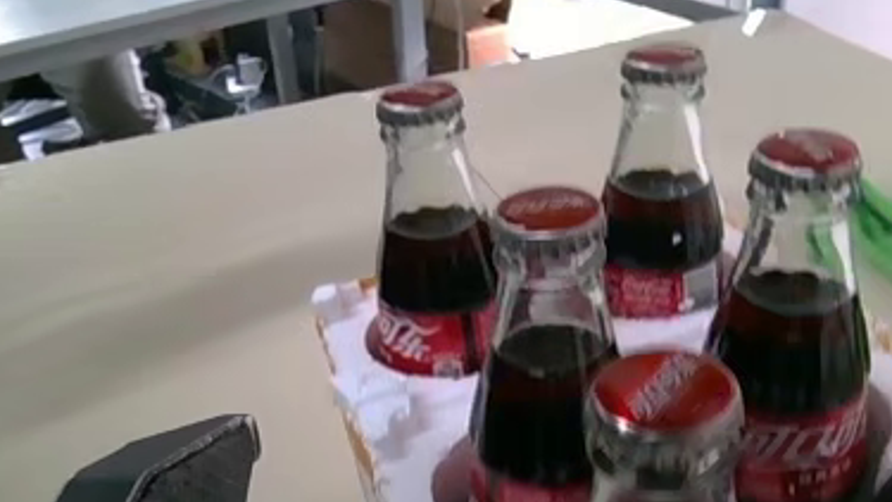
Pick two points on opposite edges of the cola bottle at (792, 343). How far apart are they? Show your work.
True span ≈ 4.2 cm
Endpoints: (710, 348), (866, 340)
Span in the image = √((866 − 710)² + (348 − 340)²) = 156 px
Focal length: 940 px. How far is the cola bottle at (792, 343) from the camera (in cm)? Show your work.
Distance from the camera = focal length × true span ÷ span in the image = 940 × 4.2 ÷ 156 = 25.3 cm
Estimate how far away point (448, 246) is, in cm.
32.0
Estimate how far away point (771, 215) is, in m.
0.244
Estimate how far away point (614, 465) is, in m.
0.167
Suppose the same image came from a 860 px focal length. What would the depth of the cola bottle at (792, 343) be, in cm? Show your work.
Distance from the camera = focal length × true span ÷ span in the image = 860 × 4.2 ÷ 156 = 23.2 cm
